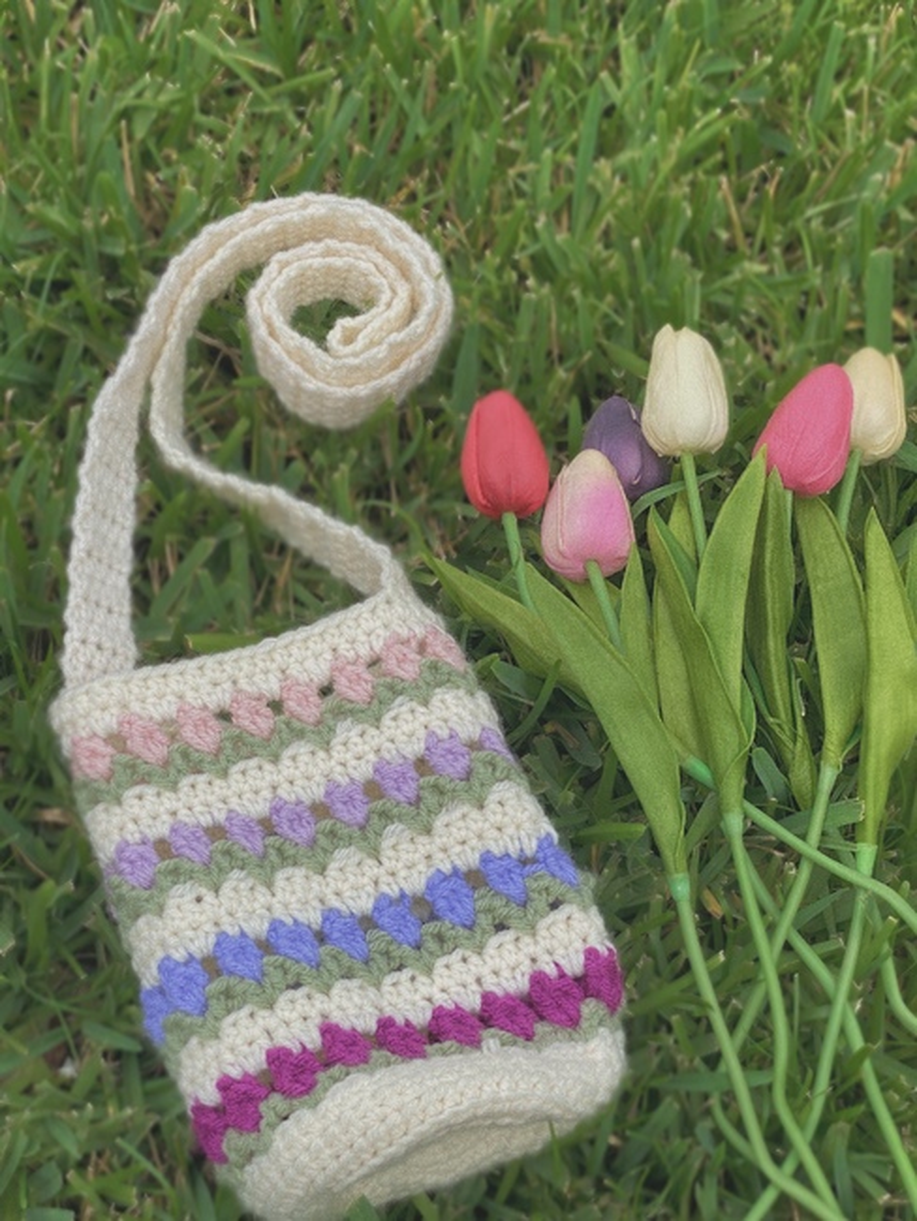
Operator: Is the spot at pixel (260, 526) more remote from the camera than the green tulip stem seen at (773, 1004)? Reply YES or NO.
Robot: YES
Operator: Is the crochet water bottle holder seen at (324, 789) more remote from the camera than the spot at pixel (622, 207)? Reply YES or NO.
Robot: NO
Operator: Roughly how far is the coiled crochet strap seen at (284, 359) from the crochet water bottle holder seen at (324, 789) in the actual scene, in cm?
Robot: About 15.2 cm, straight-line.
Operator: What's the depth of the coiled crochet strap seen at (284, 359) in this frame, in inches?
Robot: Roughly 25.5 in from the viewpoint.
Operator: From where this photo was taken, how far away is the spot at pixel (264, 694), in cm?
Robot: Maybe 59.6 cm.
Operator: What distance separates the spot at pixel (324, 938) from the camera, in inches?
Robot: About 22.8 in.
